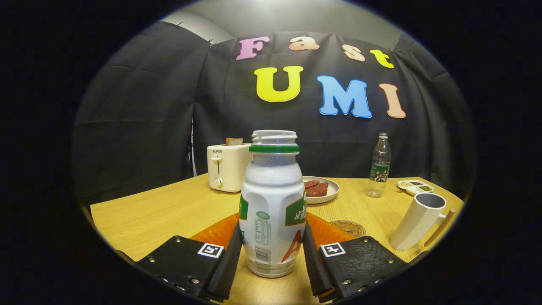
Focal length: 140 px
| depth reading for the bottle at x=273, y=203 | 8.8 cm |
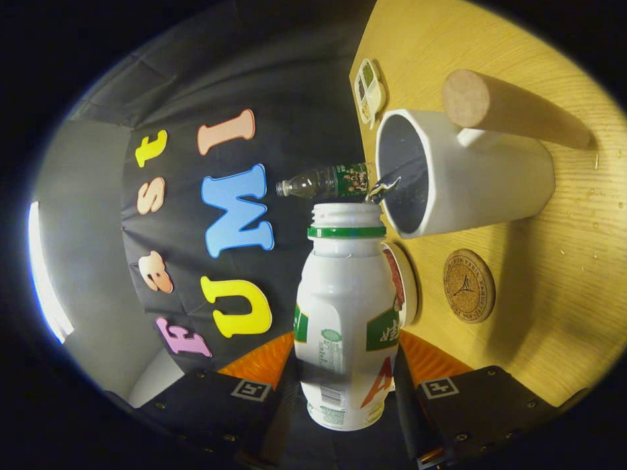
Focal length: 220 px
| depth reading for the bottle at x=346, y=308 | 8.7 cm |
